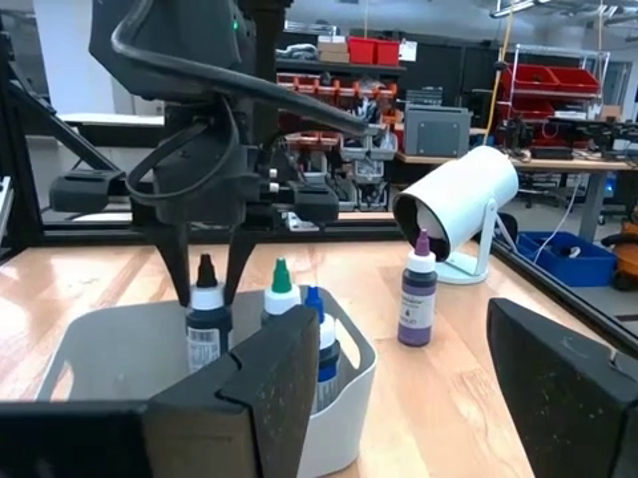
From the image, estimate how long the purple-capped bottle at pixel (416,292) really is. (in centimeters)
=> 12.2 centimeters
How far are the white cylinder at pixel (460,199) and the bin at pixel (110,352) from each other (centimeters)?
=> 41.4 centimeters
How far does the bin at pixel (110,352) lie from the point of view of this shot (centimeters)?
=> 32.3 centimeters
Looking at the picture, what's the actual width of the purple-capped bottle at pixel (416,292) (centimeters)?
=> 3.3 centimeters
Would you say the white cylinder at pixel (460,199) or the purple-capped bottle at pixel (416,292) is farther from the camera?
=> the white cylinder
